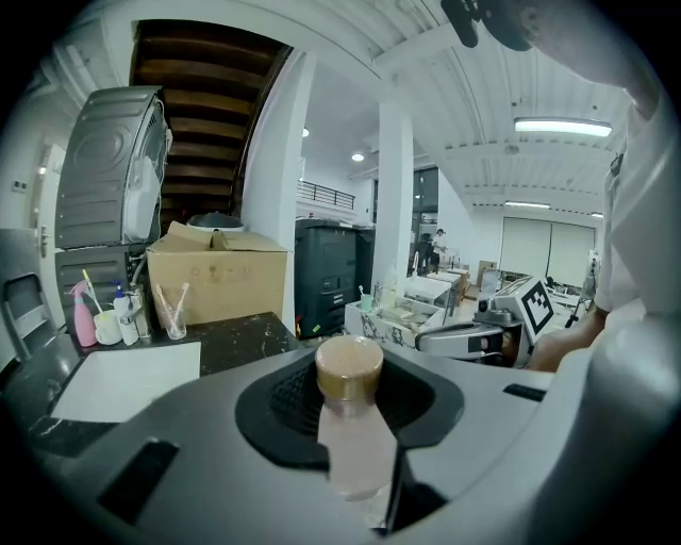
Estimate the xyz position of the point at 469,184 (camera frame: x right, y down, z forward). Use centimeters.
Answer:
(317.3, -210.6, 308.4)

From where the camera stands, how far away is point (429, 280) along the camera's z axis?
1.827 meters

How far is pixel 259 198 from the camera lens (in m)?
1.217

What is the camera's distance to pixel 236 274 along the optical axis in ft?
1.756

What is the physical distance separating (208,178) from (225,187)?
0.284 m

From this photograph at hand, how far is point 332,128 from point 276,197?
5.151 meters

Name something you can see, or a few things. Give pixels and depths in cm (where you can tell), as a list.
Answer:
- brown cap [350,368]: 6.8 cm
- bottle [356,451]

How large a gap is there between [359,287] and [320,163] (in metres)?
5.942

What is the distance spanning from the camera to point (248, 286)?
578 millimetres

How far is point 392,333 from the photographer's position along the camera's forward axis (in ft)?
2.330

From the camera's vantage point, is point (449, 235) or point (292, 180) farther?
point (449, 235)

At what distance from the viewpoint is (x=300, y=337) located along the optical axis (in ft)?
3.866

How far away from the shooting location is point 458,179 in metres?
2.778

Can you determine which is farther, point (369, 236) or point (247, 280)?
point (369, 236)

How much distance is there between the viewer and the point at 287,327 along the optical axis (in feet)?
3.172

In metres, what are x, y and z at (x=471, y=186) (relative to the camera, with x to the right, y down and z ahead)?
(3.323, -2.115, 3.170)

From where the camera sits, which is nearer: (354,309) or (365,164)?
(354,309)

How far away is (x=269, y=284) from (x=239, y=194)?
7.365 feet
